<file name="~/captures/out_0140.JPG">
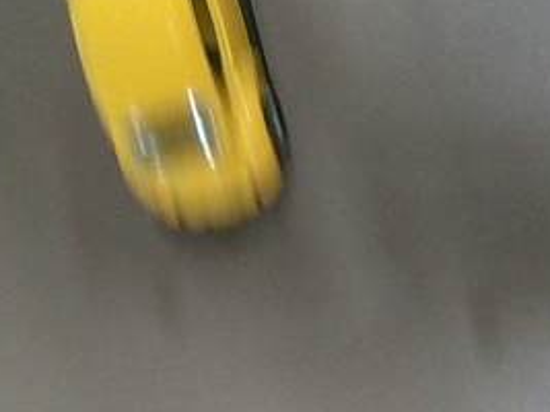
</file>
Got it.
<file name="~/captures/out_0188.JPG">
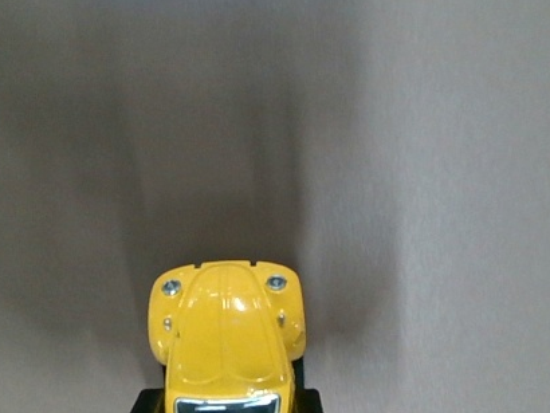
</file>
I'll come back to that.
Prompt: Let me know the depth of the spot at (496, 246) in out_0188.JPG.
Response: 16.2 centimeters.

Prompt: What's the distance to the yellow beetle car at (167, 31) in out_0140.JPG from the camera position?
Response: 19.7 centimeters.

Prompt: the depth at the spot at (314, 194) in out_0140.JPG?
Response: 23.6 centimeters.

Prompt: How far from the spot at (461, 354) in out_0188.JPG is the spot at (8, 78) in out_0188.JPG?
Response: 16.6 centimeters.

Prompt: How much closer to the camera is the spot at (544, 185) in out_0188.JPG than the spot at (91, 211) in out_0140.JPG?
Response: 10.0 centimeters.

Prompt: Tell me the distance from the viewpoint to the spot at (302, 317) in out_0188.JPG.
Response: 15.0 centimeters.

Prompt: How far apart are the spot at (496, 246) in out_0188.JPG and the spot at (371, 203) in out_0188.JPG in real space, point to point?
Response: 4.2 centimeters.

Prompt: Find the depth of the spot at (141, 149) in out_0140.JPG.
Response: 21.0 centimeters.

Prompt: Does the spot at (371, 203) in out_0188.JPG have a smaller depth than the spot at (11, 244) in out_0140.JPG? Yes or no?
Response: Yes.

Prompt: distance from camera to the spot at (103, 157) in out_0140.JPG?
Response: 25.7 centimeters.

